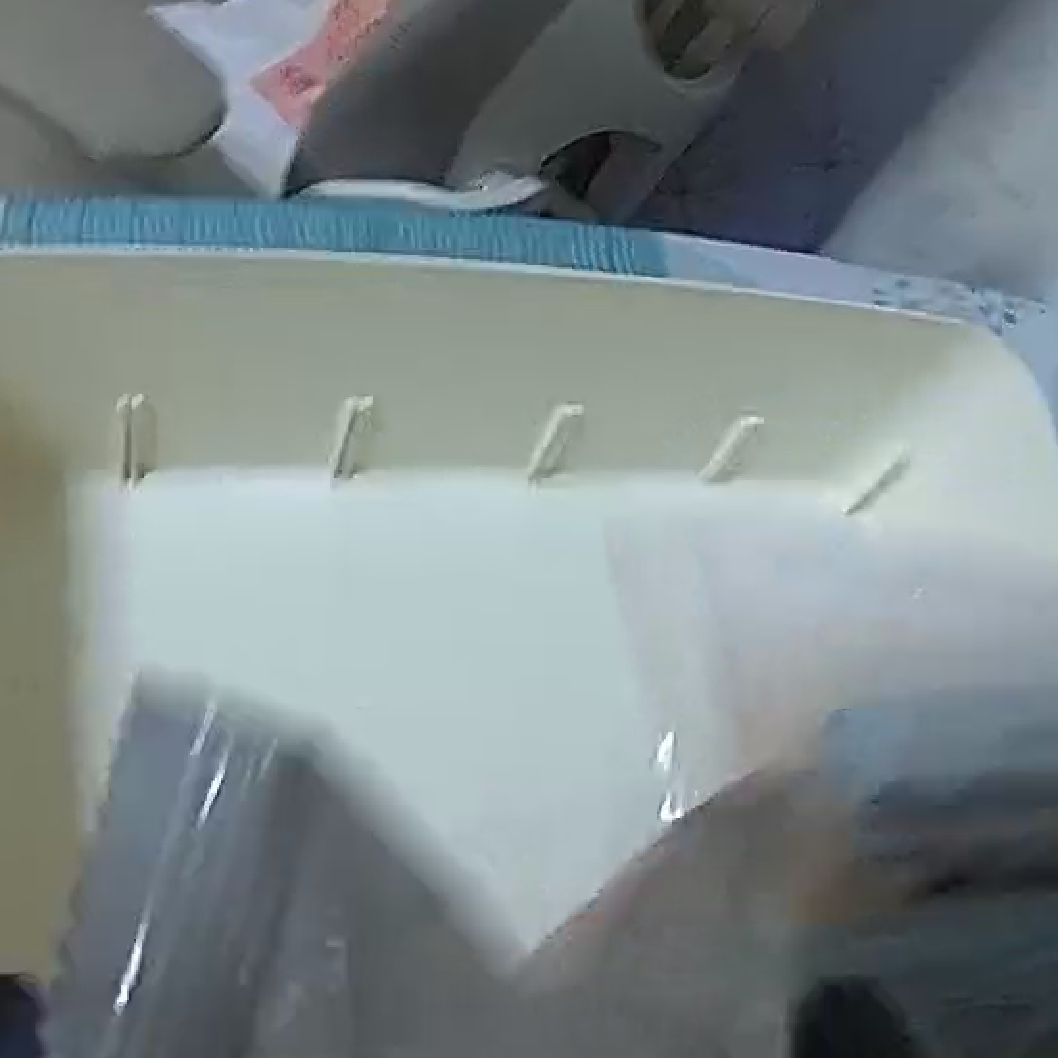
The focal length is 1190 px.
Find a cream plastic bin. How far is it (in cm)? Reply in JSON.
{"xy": [338, 492], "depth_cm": 33.6}
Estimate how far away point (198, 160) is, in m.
0.414
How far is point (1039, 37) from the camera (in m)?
0.367
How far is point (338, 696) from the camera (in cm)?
31.4
